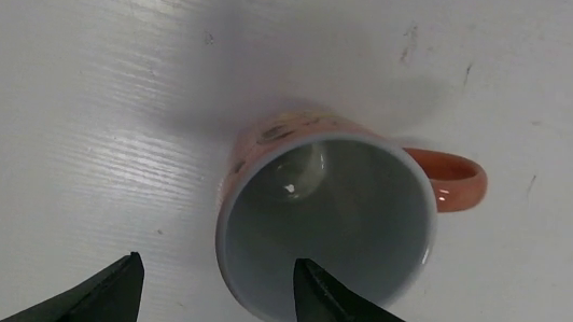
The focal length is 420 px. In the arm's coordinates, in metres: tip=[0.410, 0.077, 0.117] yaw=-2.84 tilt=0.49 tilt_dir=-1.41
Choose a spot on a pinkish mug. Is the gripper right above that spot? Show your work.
Pinkish mug: at (317, 187)
Where the gripper would land: (216, 263)
Error right in the image ≈ 0.062 m
Error up in the image ≈ -0.007 m, ignoring height (the point only appears above the landing spot because of the viewpoint)
Image right, in the arm's axes = (cos(yaw), sin(yaw)) = (cos(-2.84), sin(-2.84)) = (-0.955, -0.297)
Image up, in the arm's axes = (-sin(yaw), cos(yaw)) = (0.297, -0.955)
Move = error right * image right + error up * image up = 0.062 * (-0.955, -0.297) + (-0.007) * (0.297, -0.955) = (-0.061, -0.012) m
Target = tip + move = (0.410, 0.077) + (-0.061, -0.012) = (0.349, 0.065) m
Length of the move = sqrt((-0.061)^2 + (-0.012)^2) = 0.062 m
Lined up (within 0.02 m)? 0.062 >= 0.02, so no
